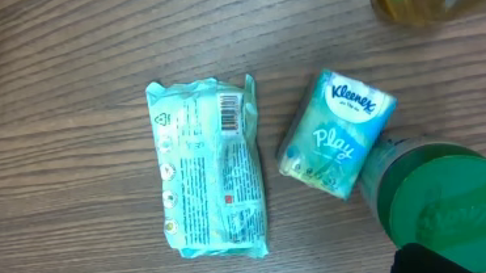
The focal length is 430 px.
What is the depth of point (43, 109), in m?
0.334
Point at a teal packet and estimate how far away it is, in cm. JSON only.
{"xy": [203, 110], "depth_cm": 29.3}
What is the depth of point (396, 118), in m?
0.291
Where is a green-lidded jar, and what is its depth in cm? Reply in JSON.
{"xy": [446, 200], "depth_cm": 21.3}
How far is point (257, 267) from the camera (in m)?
0.321
